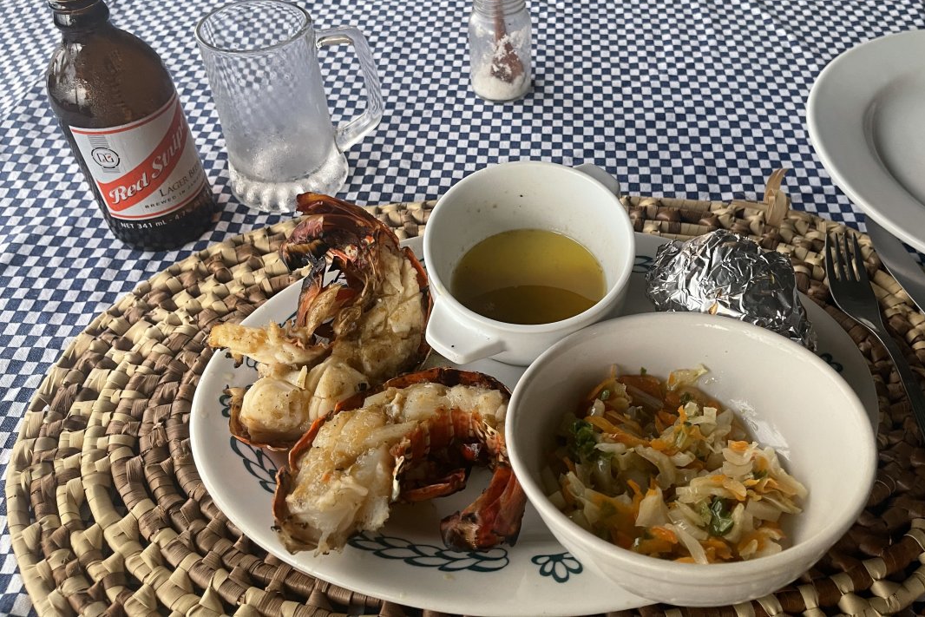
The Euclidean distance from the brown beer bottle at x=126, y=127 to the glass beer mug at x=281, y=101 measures 4.0 inches.
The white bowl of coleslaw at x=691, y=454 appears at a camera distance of 16.3 inches.
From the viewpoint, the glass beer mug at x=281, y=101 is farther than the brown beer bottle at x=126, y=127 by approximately 3.2 inches.
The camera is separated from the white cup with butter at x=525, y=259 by 20.3 inches.
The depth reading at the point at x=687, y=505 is 15.7 inches.
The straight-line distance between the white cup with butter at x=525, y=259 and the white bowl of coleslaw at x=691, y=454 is 5.6 inches.
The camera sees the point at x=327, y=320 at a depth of 17.9 inches.
